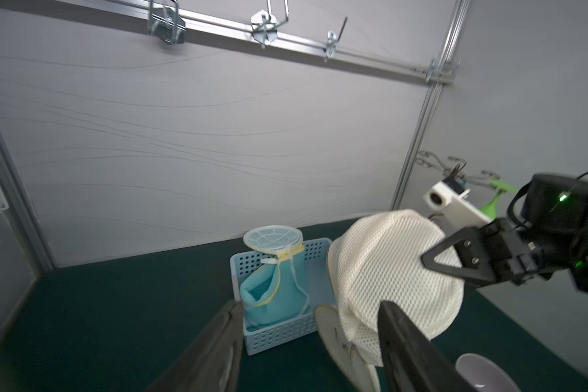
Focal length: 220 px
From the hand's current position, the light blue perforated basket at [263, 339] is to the left.
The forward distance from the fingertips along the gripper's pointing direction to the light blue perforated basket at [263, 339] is 20 cm.
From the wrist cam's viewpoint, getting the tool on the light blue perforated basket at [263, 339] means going down.
